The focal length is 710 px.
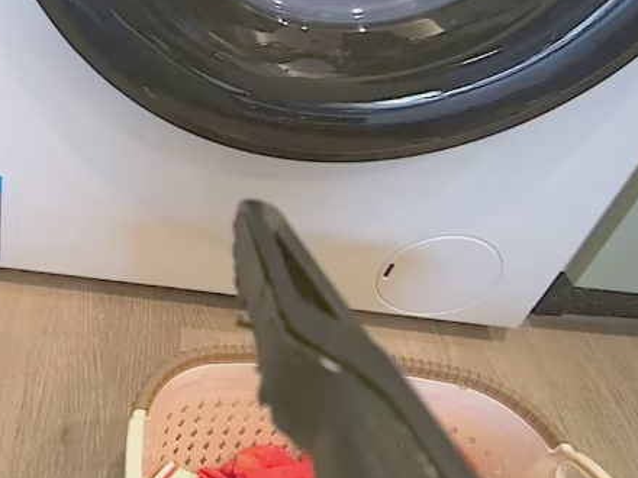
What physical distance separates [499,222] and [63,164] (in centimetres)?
38.3

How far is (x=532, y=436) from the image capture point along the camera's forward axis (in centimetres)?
55.0

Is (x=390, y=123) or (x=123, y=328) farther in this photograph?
(x=123, y=328)

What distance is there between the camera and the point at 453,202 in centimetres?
66.2

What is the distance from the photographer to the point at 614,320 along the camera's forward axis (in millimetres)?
914

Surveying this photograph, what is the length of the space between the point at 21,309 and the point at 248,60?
0.343 meters

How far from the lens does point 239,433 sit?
1.849ft

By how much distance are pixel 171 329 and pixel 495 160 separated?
0.327 metres

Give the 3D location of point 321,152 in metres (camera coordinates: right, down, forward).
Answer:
(0.001, -0.065, 0.555)

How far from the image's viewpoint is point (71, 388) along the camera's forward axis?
0.619m

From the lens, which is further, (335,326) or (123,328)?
(123,328)

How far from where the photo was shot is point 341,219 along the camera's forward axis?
25.98 inches

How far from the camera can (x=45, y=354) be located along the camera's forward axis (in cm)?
63.6

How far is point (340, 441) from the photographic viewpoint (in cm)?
7.9

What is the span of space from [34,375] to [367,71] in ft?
1.261

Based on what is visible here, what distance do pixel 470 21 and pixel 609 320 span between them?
0.502m

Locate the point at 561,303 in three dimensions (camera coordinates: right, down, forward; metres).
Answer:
(0.234, 0.060, 0.821)

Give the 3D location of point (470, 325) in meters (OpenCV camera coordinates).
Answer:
(0.151, 0.087, 0.836)

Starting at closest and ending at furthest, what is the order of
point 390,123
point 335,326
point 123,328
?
point 335,326 → point 390,123 → point 123,328

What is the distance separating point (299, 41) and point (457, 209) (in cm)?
23.1

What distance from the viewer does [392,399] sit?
3.05 inches

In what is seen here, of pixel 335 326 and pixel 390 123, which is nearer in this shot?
pixel 335 326

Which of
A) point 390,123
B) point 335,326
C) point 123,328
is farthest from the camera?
point 123,328
